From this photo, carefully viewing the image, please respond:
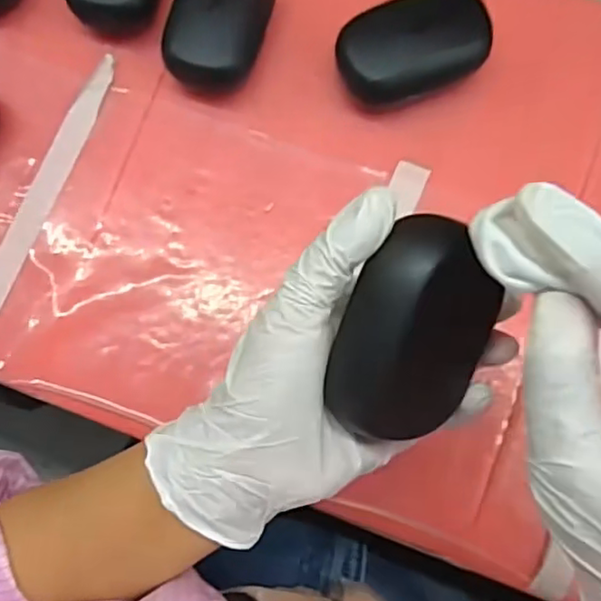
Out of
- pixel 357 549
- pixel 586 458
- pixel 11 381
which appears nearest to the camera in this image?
pixel 586 458

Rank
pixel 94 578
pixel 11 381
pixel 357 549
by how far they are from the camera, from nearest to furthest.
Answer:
pixel 94 578, pixel 11 381, pixel 357 549

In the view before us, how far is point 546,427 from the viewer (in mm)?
195

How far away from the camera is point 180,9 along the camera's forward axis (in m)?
0.374

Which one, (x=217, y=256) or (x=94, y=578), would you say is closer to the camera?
(x=94, y=578)

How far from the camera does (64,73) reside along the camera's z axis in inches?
16.21

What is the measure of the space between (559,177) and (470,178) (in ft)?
0.168

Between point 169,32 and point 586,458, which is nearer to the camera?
point 586,458

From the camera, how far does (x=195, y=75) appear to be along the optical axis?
1.254 feet

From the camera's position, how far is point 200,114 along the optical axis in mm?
395

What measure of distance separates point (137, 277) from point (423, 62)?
203 millimetres

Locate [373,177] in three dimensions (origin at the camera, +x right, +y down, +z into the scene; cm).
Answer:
(4.1, -7.2, 38.6)

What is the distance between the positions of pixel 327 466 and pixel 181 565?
0.093m

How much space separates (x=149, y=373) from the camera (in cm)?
36.1

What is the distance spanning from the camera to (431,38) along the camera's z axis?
1.207ft

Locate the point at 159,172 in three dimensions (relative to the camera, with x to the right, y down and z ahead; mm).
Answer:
(-90, -79, 388)

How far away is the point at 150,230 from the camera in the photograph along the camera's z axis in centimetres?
37.8

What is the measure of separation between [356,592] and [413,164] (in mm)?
248

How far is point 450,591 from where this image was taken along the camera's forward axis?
445 millimetres

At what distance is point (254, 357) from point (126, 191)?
0.199m

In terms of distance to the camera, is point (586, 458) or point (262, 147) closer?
point (586, 458)

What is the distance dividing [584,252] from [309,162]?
228 mm

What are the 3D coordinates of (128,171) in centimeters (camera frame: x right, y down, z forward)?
(-11.0, -8.0, 38.7)
